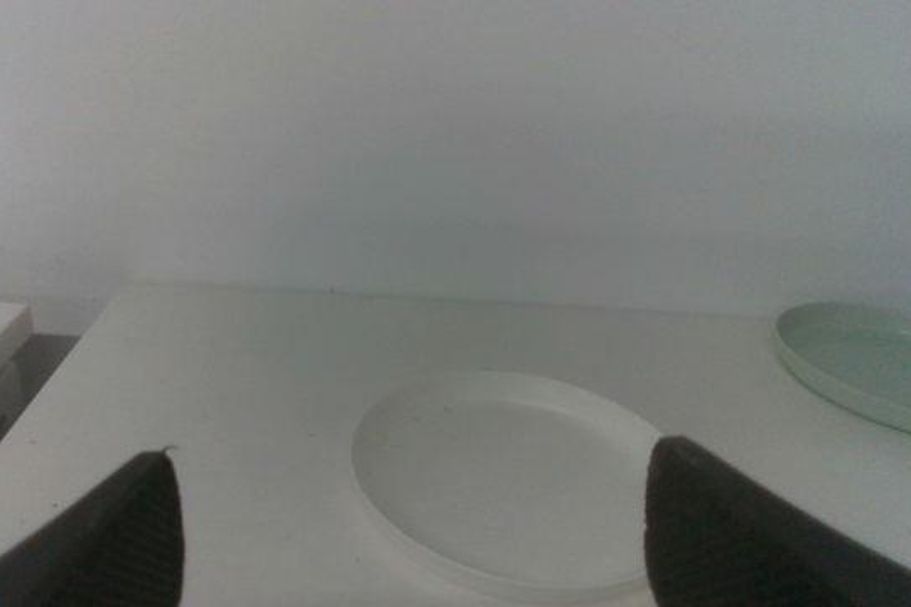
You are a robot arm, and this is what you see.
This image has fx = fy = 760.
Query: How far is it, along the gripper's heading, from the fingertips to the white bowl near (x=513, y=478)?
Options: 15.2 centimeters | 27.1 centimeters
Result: 27.1 centimeters
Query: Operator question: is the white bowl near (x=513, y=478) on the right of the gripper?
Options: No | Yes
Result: Yes
